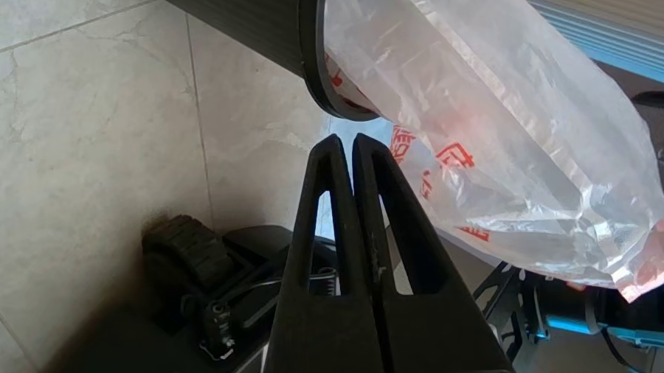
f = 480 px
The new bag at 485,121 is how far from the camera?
Approximately 24.4 centimeters.
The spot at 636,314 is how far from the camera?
Approximately 61.5 centimeters.
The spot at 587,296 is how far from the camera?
Approximately 64.3 centimeters.
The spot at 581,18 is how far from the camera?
Approximately 75.8 centimeters.
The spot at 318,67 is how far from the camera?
Approximately 29.7 centimeters.
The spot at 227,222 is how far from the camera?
Approximately 79.2 centimeters.
